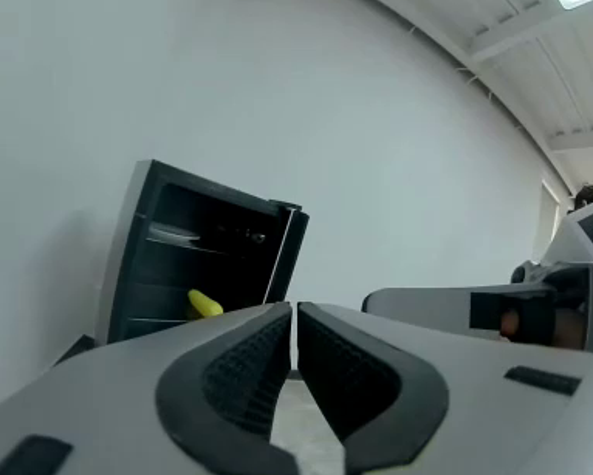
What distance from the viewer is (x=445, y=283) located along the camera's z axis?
175.2 centimetres

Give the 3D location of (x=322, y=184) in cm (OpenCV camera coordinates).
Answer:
(15.2, -29.8, 130.8)

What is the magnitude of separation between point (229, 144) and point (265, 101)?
1.041 feet

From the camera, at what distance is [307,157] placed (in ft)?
4.101

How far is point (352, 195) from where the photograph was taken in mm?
1374

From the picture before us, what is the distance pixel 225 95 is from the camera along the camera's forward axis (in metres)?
1.049

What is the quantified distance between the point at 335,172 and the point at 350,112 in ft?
1.317

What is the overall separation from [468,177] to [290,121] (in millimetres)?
1581

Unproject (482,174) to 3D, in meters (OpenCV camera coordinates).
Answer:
(1.676, -0.494, 1.730)

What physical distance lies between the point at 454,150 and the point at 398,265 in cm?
103.2

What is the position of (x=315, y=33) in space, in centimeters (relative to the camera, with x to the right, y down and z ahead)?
(12.5, -126.7, 111.0)

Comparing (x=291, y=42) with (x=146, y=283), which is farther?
(x=291, y=42)

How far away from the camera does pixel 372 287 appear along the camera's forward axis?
153.3 cm

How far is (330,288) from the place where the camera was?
1444 mm

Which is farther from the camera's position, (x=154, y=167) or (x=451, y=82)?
(x=451, y=82)

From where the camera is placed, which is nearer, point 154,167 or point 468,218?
point 154,167

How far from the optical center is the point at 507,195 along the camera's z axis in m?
1.907

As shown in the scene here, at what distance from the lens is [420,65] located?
1.369 metres

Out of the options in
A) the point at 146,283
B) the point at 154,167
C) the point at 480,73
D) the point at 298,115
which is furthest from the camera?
the point at 480,73

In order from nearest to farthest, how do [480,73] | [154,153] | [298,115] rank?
1. [154,153]
2. [298,115]
3. [480,73]

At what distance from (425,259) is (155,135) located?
6.242 feet

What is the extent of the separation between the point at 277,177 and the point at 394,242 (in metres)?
0.891

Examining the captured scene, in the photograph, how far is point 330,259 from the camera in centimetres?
140.8
